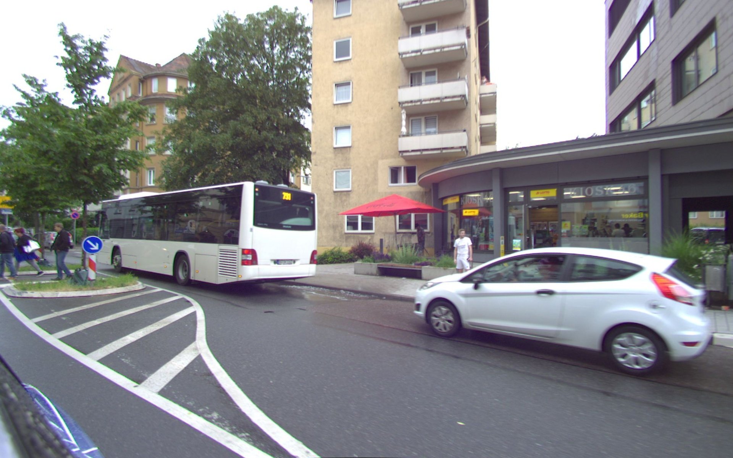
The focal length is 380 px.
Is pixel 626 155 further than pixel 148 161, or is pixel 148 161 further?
pixel 626 155

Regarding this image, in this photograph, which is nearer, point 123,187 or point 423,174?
point 123,187

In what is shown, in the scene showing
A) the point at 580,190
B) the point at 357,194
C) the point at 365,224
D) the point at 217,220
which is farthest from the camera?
the point at 365,224

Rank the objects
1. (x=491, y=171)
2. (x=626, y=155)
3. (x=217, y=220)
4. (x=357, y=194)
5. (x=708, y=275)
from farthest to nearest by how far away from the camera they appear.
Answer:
(x=357, y=194) > (x=491, y=171) > (x=626, y=155) > (x=217, y=220) > (x=708, y=275)

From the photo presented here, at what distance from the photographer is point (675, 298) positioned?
4.13m

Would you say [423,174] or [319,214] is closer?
[319,214]

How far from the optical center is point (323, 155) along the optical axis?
24.5 meters

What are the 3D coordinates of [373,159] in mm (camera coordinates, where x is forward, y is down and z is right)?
(23333, -4072, 746)

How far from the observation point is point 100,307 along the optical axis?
25.6ft

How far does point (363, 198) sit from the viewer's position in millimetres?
23474

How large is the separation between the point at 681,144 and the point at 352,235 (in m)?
16.1

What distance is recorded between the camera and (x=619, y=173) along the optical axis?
1276cm

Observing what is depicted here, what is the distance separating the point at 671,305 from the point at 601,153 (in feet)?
34.1

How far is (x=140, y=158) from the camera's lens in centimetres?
1099

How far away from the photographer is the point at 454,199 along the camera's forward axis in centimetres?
1807

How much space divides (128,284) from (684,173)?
55.4 ft

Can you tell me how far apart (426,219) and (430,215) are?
402 cm

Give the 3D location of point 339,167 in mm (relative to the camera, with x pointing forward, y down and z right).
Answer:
(24095, -3694, -1363)

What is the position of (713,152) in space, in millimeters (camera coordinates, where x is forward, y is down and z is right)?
(11209, -2152, 10375)

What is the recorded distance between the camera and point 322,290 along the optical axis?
11832mm

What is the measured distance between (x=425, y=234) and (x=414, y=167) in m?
4.96

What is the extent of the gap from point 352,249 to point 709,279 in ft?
65.5

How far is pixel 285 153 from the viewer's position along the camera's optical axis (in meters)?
26.0
